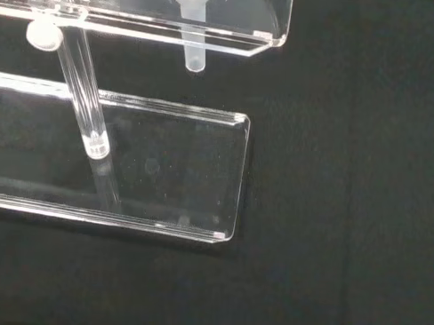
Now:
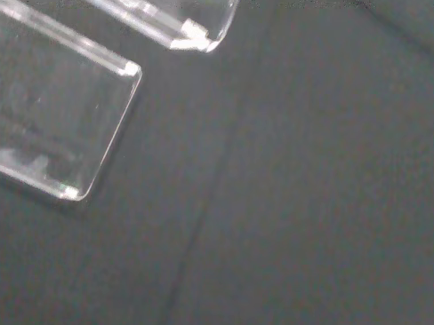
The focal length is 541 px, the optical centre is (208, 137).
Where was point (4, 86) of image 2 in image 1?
[139, 164]
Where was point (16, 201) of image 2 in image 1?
[174, 256]
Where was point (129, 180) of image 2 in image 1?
[266, 215]
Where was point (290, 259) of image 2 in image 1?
out of view
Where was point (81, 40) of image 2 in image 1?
[191, 108]
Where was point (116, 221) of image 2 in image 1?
[265, 254]
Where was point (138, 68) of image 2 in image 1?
[245, 116]
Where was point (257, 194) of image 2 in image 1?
[394, 198]
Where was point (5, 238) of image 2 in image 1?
[174, 290]
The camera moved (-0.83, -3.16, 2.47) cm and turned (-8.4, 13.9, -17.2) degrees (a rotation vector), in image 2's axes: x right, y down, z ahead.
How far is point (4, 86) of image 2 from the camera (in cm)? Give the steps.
Match in image 1: (139, 164)
Lens distortion: small
Corrected for the turn = (139, 164) rotated by (8.4, -13.9, 17.2) degrees = (6, 41)
Parallax in y = 41 - 86 = -45 px
Pixels from centre = 41 - 137 = -96 px
Depth = (focal length · move down - pixels from centre · move ahead) / parallax = (541 · (-3.16) - (-96) · 2.47) / (-45) = (-1709.56 - (-237.12)) / (-45) = -1472.44 / (-45) = 32.7 cm
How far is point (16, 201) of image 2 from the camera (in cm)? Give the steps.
Match in image 1: (174, 256)
Lens distortion: small
Corrected for the turn = (174, 256) rotated by (8.4, -13.9, 17.2) degrees = (18, 144)
Parallax in y = 144 - 201 = -57 px
Pixels from centre = 144 - 137 = 7 px
Depth = (focal length · move down - pixels from centre · move ahead) / parallax = (541 · (-3.16) - 7 · 2.47) / (-57) = (-1709.56 - 17.29) / (-57) = -1726.85 / (-57) = 30.3 cm
